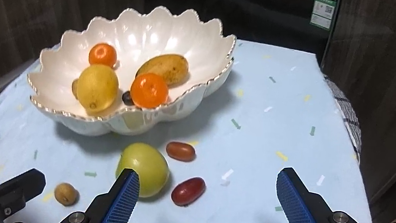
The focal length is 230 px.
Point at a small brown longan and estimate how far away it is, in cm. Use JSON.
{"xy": [65, 193], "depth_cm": 17.4}
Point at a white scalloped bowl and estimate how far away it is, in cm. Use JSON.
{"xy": [145, 32], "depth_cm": 38.1}
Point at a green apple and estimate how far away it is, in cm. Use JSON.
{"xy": [145, 162], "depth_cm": 17.9}
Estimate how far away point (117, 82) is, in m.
0.268
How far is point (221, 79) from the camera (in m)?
0.246
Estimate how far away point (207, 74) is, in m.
0.309
